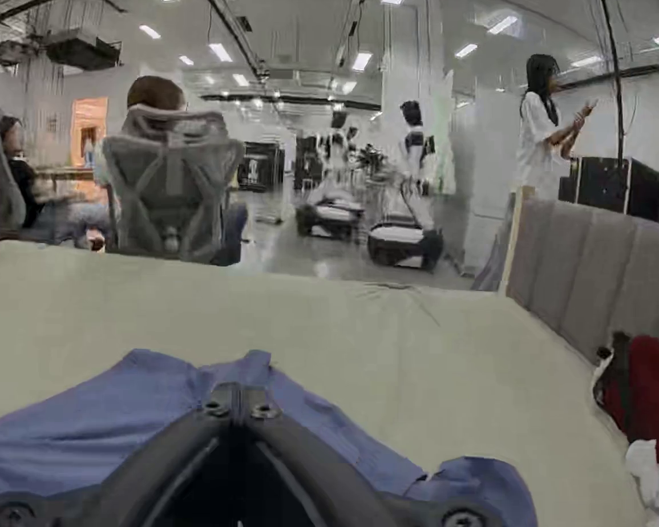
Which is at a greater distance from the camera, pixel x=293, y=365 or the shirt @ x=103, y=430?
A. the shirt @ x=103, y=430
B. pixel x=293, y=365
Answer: B. pixel x=293, y=365
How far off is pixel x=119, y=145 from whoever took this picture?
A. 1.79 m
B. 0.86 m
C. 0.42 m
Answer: B. 0.86 m
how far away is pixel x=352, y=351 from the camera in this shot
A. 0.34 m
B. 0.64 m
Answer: B. 0.64 m
